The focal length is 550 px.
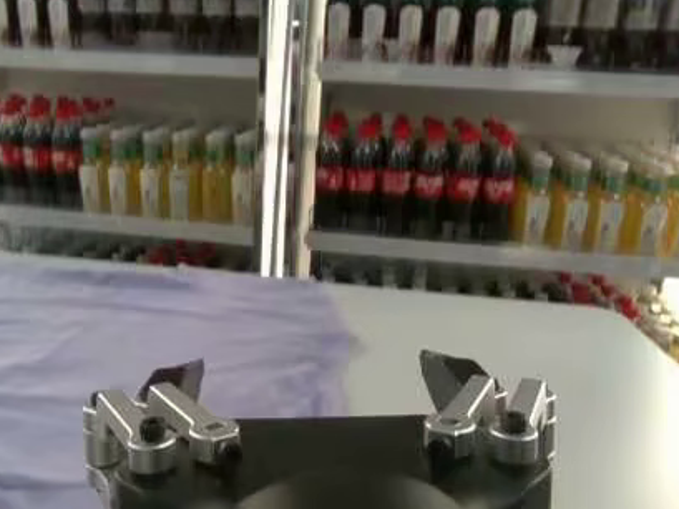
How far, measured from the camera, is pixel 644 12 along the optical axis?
2.450 feet

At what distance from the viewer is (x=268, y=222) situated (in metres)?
0.660

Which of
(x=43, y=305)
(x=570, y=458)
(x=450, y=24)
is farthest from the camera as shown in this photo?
(x=450, y=24)

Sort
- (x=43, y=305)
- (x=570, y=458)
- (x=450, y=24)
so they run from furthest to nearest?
(x=450, y=24)
(x=43, y=305)
(x=570, y=458)

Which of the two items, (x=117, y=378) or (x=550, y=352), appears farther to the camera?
(x=550, y=352)

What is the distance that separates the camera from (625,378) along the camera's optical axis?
42.6 centimetres

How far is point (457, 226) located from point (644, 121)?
1.421 feet

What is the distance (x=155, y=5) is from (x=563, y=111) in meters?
0.679

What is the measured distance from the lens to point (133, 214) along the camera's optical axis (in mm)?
805

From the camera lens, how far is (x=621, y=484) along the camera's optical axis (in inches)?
13.08

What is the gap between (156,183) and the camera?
0.792 metres

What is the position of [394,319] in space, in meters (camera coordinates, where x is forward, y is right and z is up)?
(0.467, 0.045, -0.054)

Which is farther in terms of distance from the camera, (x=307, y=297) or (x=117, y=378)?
(x=307, y=297)

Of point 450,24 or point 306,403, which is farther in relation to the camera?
point 450,24

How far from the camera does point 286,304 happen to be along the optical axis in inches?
18.39

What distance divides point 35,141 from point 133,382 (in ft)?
2.031

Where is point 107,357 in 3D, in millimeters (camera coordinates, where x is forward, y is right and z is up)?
(374, -163, -72)

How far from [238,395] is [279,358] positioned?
50 millimetres

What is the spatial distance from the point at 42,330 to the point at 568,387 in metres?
0.387

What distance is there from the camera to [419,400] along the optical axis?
1.243ft

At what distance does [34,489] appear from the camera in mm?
274

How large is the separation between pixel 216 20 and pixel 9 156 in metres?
0.383

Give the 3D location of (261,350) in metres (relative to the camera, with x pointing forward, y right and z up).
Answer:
(0.405, -0.058, -0.071)
